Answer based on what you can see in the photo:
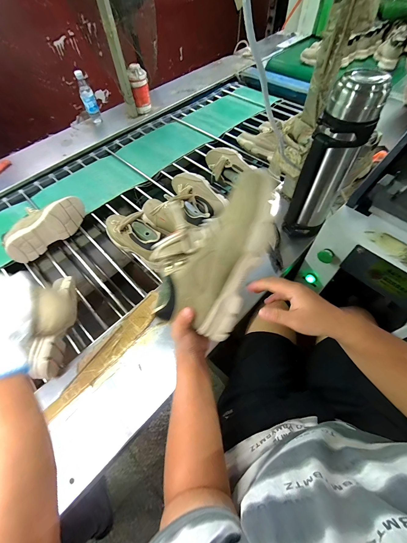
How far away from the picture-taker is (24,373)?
34.3cm

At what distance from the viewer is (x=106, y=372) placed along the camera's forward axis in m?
0.574

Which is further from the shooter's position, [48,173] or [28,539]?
[48,173]

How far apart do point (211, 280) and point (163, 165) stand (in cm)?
93.8

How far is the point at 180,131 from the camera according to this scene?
1.277 meters

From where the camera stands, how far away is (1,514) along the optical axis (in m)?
0.257

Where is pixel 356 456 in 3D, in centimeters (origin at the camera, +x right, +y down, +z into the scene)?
(18.8, 22.8, 28.8)

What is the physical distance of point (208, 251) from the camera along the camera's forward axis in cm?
34.4

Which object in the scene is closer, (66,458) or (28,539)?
(28,539)

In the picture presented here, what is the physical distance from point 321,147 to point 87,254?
115.5cm

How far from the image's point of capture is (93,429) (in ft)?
1.731

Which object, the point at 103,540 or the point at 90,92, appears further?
the point at 90,92

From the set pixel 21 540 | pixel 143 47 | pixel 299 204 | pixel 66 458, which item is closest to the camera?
pixel 21 540

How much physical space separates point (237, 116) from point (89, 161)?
0.900 m

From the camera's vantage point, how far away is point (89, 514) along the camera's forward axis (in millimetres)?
862

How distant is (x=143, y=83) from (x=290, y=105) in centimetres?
89.4

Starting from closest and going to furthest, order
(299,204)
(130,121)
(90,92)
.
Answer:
(299,204), (90,92), (130,121)

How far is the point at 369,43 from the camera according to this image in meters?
1.549

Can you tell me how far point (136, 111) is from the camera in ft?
4.203

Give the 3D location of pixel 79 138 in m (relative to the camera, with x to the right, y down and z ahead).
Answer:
(-0.663, -0.709, 1.252)

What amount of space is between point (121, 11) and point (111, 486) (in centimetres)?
244.3

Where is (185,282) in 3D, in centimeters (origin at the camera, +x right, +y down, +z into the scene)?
(-2.8, 1.7, 35.8)

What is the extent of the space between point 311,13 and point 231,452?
2878 millimetres
